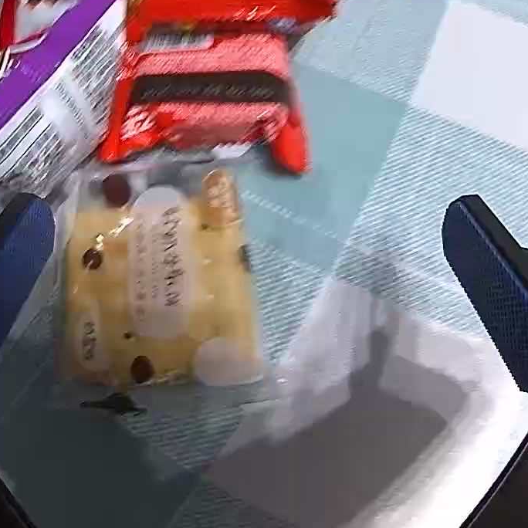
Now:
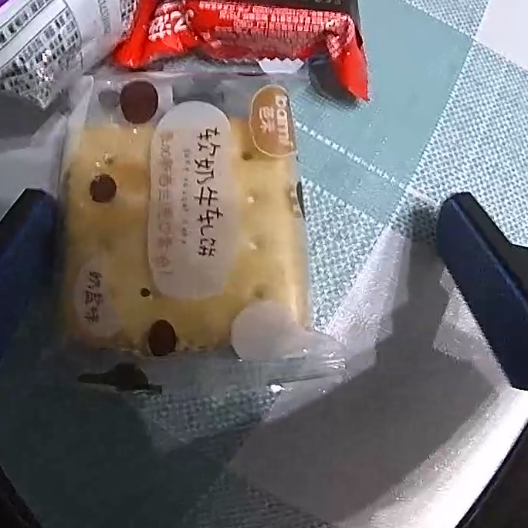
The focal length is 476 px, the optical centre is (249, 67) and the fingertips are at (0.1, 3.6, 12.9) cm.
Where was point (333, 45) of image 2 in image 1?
[269, 130]
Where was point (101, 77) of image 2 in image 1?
[89, 170]
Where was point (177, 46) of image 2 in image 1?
[145, 142]
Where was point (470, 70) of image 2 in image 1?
[405, 132]
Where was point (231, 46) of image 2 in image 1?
[189, 138]
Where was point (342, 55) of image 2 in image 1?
[278, 137]
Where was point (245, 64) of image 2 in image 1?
[202, 151]
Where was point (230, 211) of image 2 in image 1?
[190, 270]
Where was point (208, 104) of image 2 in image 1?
[170, 188]
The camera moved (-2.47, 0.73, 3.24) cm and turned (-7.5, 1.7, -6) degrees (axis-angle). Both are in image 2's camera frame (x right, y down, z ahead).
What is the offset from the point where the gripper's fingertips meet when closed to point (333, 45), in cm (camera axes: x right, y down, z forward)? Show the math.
In image 1: (269, 130)
Lens distortion: small
Corrected for the turn = (269, 130) rotated by (7.5, -1.7, 6) degrees = (251, 68)
Disparity in x = 251 - 333 = -82 px
Pixels from centre = 251 - 249 = 2 px
Depth = (focal length * move right - pixels from centre * move ahead) / disparity = (476 * (-2.47) - 2 * 3.24) / (-82) = (-1175.72 - 6.48) / (-82) = -1182.2 / (-82) = 14.4 cm
Right of the camera = (x - centre x) * depth / focal length = (333 - 249) * 14.4 / 476 = 2.5 cm
Down from the camera = (y - centre y) * depth / focal length = (45 - 67) * 14.4 / 476 = -0.7 cm
From the fingertips = (right, down, depth) - fingertips = (2.5, -0.7, 14.4) - (0.1, 3.6, 12.9) = (2.4, -4.3, 1.5) cm
Between the fingers? no
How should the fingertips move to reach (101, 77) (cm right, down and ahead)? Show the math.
In image 1: (89, 170)
Lens distortion: too large to triangulate
Estimated depth ≈ 14.6 cm
Right of the camera ≈ -4.7 cm
Down from the camera ≈ 0.3 cm
From the fingertips = (right, down, depth) - fingertips = (-4.7, 0.3, 14.6) - (0.1, 3.6, 12.9) = (-4.8, -3.3, 1.7) cm
Between the fingers? no
